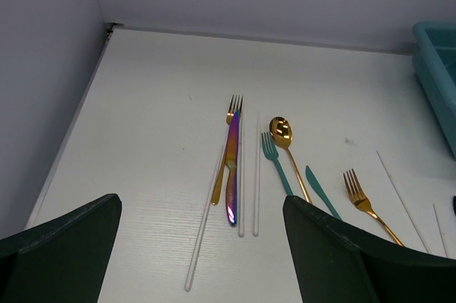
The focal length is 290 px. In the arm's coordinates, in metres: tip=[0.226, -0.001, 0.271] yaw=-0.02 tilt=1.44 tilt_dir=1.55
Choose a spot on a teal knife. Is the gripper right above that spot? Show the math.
Teal knife: pixel (311, 178)
Where the gripper would land: (200, 291)
Offset right in the image ≈ 0.171 m
Offset up in the image ≈ 0.168 m
Image right, in the arm's axes = (cos(yaw), sin(yaw)) = (cos(-0.02), sin(-0.02)) = (1.000, -0.020)
Image up, in the arm's axes = (-sin(yaw), cos(yaw)) = (0.020, 1.000)
Move = offset right × image right + offset up × image up = 0.171 × (1.000, -0.020) + 0.168 × (0.020, 1.000) = (0.174, 0.165) m
Target = tip + move = (0.226, -0.001) + (0.174, 0.165) = (0.400, 0.164) m
Length of the move = √(0.174² + 0.165²) = 0.240 m
Lined up (within 0.02 m)? 0.240 ≥ 0.02, so no
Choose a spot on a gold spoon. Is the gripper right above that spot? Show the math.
Gold spoon: pixel (279, 128)
Where the gripper would land: (200, 291)
Offset right in the image ≈ 0.125 m
Offset up in the image ≈ 0.250 m
Image right, in the arm's axes = (cos(yaw), sin(yaw)) = (cos(-0.02), sin(-0.02)) = (1.000, -0.020)
Image up, in the arm's axes = (-sin(yaw), cos(yaw)) = (0.020, 1.000)
Move = offset right × image right + offset up × image up = 0.125 × (1.000, -0.020) + 0.250 × (0.020, 1.000) = (0.130, 0.247) m
Target = tip + move = (0.226, -0.001) + (0.130, 0.247) = (0.356, 0.246) m
Length of the move = √(0.130² + 0.247²) = 0.279 m
Lined up (within 0.02 m)? 0.279 ≥ 0.02, so no
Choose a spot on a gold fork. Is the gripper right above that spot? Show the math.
Gold fork: pixel (358, 198)
Where the gripper would land: (200, 291)
Offset right in the image ≈ 0.237 m
Offset up in the image ≈ 0.133 m
Image right, in the arm's axes = (cos(yaw), sin(yaw)) = (cos(-0.02), sin(-0.02)) = (1.000, -0.020)
Image up, in the arm's axes = (-sin(yaw), cos(yaw)) = (0.020, 1.000)
Move = offset right × image right + offset up × image up = 0.237 × (1.000, -0.020) + 0.133 × (0.020, 1.000) = (0.240, 0.128) m
Target = tip + move = (0.226, -0.001) + (0.240, 0.128) = (0.466, 0.127) m
Length of the move = √(0.240² + 0.128²) = 0.272 m
Lined up (within 0.02 m)? 0.272 ≥ 0.02, so no
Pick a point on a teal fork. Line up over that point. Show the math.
Teal fork: pixel (268, 144)
Where the gripper would land: (200, 291)
Offset right in the image ≈ 0.108 m
Offset up in the image ≈ 0.230 m
Image right, in the arm's axes = (cos(yaw), sin(yaw)) = (cos(-0.02), sin(-0.02)) = (1.000, -0.020)
Image up, in the arm's axes = (-sin(yaw), cos(yaw)) = (0.020, 1.000)
Move = offset right × image right + offset up × image up = 0.108 × (1.000, -0.020) + 0.230 × (0.020, 1.000) = (0.113, 0.228) m
Target = tip + move = (0.226, -0.001) + (0.113, 0.228) = (0.339, 0.227) m
Length of the move = √(0.113² + 0.228²) = 0.254 m
Already lined up (within 0.02 m)? 0.254 ≥ 0.02, so no
